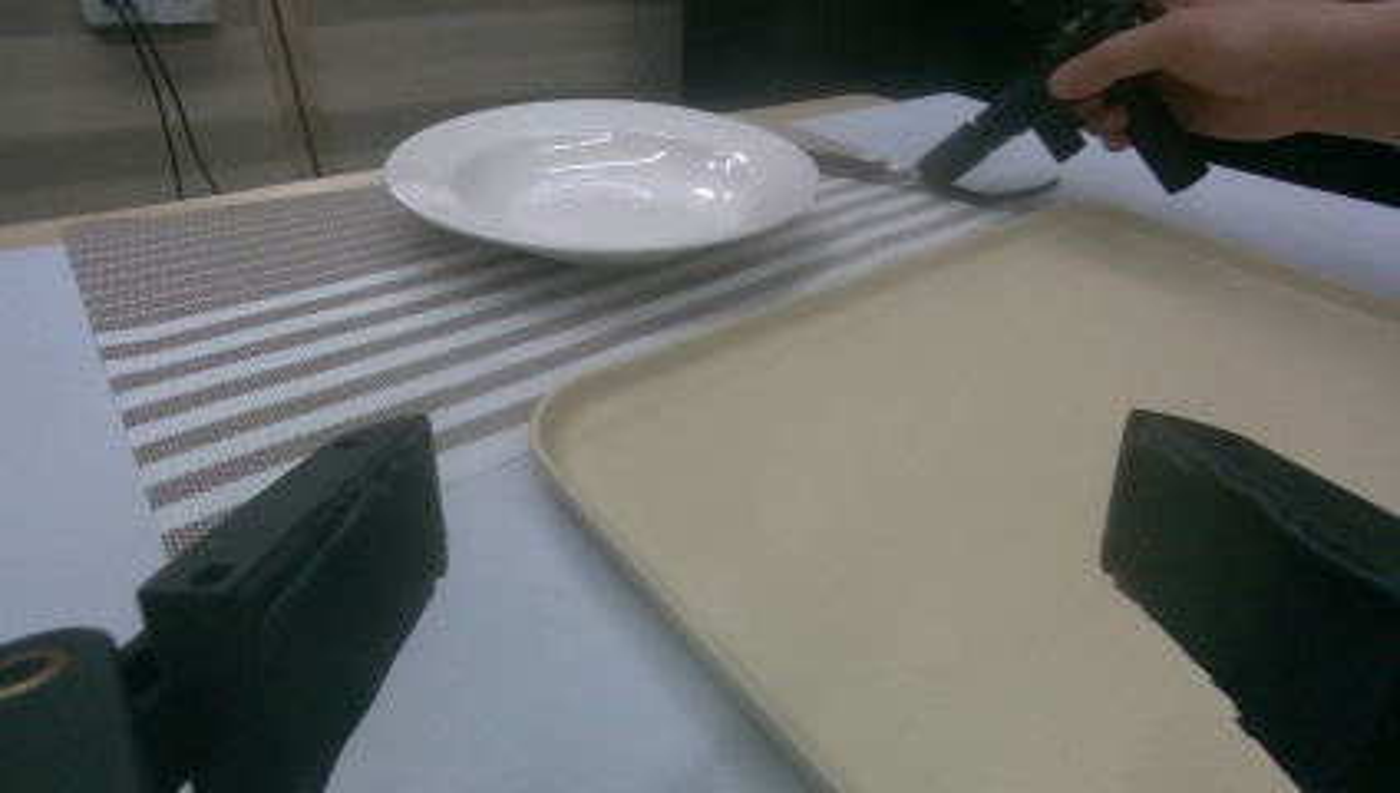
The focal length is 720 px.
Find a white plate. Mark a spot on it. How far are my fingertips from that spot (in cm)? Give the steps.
Where the fingertips would meet: at (761, 444), depth ~ 11.4 cm
White plate: at (589, 180), depth ~ 41.3 cm
Forward = object depth - fingertip depth = 41.3 - 11.4 = 29.9 cm
Right of the fingertips ~ -7.4 cm
Down from the fingertips ~ -13.2 cm
Total distance = sqrt(forward**2 + right**2 + down**2) = sqrt(29.9**2 + (-7.4)**2 + (-13.2)**2) = 33.5 cm
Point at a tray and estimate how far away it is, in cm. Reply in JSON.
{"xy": [833, 470], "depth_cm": 23.1}
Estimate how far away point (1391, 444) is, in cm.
25.9
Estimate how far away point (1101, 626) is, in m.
0.188
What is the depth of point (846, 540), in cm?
20.7
